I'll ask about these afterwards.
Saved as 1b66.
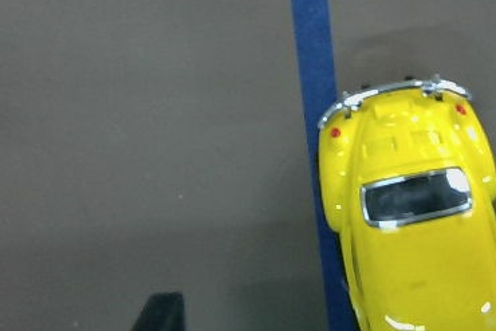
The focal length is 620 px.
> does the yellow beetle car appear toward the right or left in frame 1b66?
Right.
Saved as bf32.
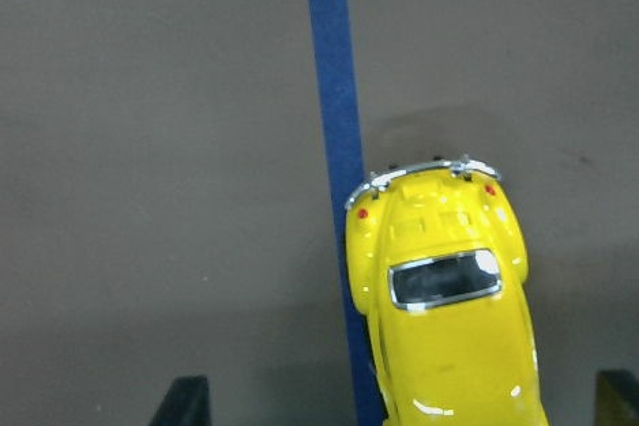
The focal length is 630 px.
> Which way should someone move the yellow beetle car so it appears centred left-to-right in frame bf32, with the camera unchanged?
Left.
